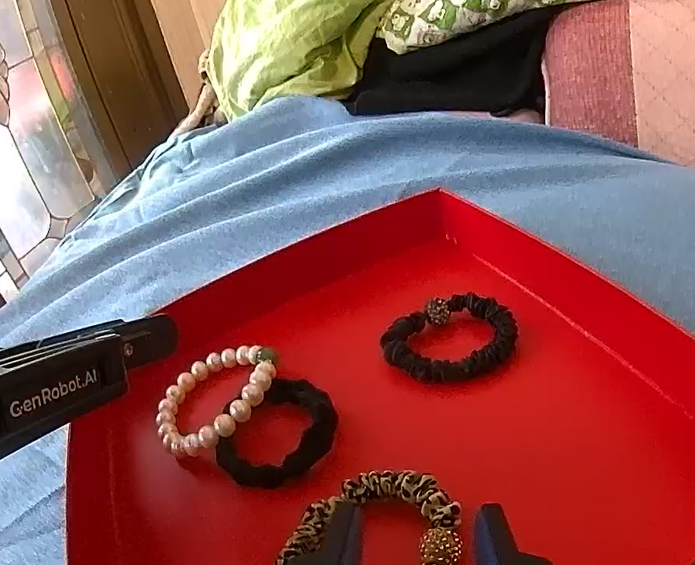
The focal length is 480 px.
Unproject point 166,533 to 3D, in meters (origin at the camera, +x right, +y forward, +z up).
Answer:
(-0.077, 0.163, -0.095)

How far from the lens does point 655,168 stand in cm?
34.2

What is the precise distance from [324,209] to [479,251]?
0.466ft

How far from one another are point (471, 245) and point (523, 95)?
332 millimetres

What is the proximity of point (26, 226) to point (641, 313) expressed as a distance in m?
1.018

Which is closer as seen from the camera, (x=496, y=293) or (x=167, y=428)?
(x=167, y=428)

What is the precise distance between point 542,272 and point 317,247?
0.122m

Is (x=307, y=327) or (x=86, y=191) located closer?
(x=307, y=327)

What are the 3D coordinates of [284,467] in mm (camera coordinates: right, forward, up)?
(-25, 167, -67)

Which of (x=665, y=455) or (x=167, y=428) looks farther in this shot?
(x=167, y=428)

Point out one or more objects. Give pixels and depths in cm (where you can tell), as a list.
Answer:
- pearl bracelet (191,417)
- red tray (618,417): 15.4 cm
- plain black scrunchie (281,436): 19.0 cm
- leopard scrunchie (378,549): 13.5 cm

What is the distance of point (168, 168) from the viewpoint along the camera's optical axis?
1.994 ft

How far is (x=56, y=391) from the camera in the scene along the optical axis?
0.104m

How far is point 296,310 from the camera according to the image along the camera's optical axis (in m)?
0.266

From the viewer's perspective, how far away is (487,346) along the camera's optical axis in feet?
0.645

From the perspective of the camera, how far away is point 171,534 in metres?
0.162

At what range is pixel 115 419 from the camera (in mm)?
231

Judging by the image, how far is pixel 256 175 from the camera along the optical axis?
1.445ft
